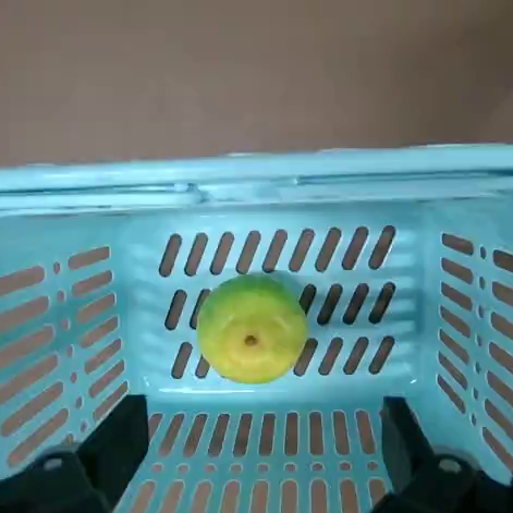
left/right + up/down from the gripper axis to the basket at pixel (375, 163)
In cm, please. Right 4.0 cm; up 8.8 cm
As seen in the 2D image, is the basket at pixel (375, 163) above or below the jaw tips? Above
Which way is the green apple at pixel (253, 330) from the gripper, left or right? Left
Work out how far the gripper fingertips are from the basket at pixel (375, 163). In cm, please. 9.8 cm
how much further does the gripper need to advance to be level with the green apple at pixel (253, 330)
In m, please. 0.138 m
